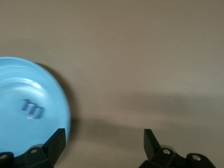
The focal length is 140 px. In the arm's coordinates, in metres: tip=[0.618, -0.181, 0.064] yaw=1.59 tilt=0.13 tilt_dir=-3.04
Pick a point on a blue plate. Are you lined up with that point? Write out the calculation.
Blue plate: pixel (14, 84)
Spot straight below the gripper: (107, 123)
Offset right in the picture ≈ -0.160 m
Offset up in the picture ≈ 0.070 m
Picture right, in the arm's axes = (cos(yaw), sin(yaw)) = (cos(1.59), sin(1.59)) = (-0.019, 1.000)
Picture up, in the arm's axes = (-sin(yaw), cos(yaw)) = (-1.000, -0.019)
Move = offset right × picture right + offset up × picture up = -0.160 × (-0.019, 1.000) + 0.070 × (-1.000, -0.019) = (-0.067, -0.161) m
Target = tip + move = (0.618, -0.181) + (-0.067, -0.161) = (0.551, -0.342) m
Length of the move = √((-0.067)² + (-0.161)²) = 0.174 m
Lined up (within 0.02 m)? 0.174 ≥ 0.02, so no
